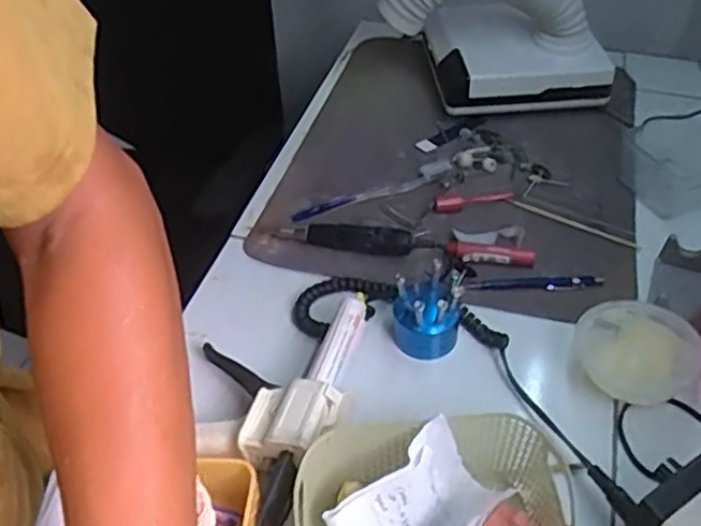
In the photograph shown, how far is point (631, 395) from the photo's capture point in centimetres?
56.5

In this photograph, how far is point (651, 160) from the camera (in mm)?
737

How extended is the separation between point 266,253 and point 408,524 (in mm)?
334

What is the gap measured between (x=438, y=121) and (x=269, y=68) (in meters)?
0.503

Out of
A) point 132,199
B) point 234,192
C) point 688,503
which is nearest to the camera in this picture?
point 132,199

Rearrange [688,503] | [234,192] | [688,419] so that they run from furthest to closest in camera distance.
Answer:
1. [234,192]
2. [688,419]
3. [688,503]

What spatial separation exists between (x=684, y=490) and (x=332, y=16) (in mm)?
1229

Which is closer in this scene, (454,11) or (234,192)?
(454,11)

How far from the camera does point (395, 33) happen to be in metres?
1.017

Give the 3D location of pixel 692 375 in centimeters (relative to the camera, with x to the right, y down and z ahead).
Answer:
(27.9, 9.1, 56.1)

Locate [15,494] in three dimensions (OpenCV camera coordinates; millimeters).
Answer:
(-187, 129, 420)

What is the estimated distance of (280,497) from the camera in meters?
0.522

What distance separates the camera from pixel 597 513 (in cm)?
50.8

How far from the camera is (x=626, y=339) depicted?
593 mm

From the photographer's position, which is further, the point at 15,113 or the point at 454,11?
the point at 454,11

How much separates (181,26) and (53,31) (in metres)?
1.092

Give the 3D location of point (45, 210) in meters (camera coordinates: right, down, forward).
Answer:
(-0.132, -0.023, 0.318)

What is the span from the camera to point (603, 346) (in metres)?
0.594

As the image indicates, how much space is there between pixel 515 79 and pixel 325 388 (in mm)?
473

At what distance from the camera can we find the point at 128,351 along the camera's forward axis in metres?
0.327

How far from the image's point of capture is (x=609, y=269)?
677 millimetres

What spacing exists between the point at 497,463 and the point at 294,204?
366 millimetres
